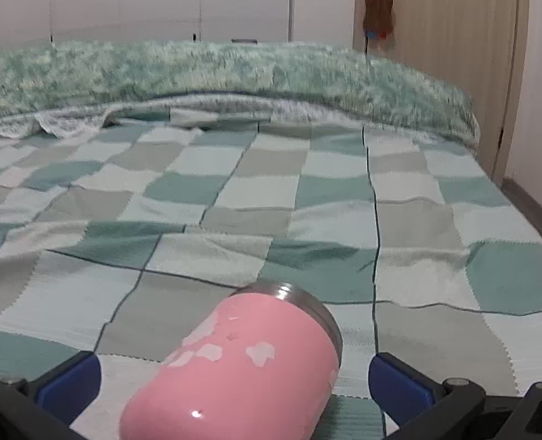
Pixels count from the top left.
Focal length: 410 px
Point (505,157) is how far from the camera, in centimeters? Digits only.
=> 197.3
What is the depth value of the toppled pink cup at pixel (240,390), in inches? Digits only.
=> 6.0
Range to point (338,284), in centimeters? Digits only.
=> 34.0
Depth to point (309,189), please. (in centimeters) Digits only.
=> 53.6
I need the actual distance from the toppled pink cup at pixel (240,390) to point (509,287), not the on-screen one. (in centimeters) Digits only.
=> 29.7
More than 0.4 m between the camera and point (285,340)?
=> No
